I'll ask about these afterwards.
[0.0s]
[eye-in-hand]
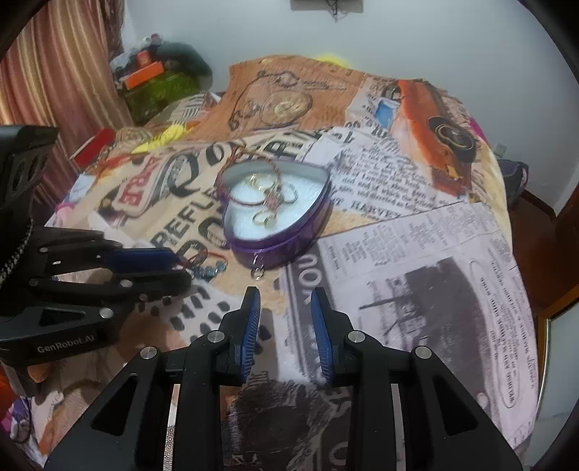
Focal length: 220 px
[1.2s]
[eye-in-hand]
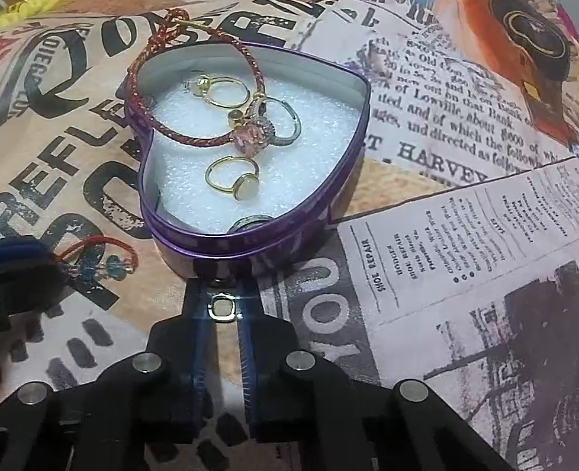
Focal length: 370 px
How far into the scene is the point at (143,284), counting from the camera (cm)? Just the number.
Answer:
11.9
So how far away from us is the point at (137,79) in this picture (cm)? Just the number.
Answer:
12.5
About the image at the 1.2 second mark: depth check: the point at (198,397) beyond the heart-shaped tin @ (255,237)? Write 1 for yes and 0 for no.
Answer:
0
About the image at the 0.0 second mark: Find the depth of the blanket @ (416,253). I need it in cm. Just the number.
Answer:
15.6
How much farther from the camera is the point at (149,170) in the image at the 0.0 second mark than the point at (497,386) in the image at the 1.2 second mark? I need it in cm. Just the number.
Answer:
16.8
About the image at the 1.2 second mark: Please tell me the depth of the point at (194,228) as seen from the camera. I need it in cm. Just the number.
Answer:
10.3
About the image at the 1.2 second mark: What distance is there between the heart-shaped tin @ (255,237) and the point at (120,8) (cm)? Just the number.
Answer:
43.8
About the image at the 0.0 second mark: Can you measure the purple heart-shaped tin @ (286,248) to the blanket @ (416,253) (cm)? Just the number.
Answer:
10.5
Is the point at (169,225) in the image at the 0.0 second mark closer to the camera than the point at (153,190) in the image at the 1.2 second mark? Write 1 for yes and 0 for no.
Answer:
0
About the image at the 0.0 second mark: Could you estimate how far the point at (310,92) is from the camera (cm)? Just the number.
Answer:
46.3
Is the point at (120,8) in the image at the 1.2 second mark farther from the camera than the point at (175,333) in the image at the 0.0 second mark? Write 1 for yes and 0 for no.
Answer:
1
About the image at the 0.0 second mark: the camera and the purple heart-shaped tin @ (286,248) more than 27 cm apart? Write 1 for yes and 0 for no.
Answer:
0
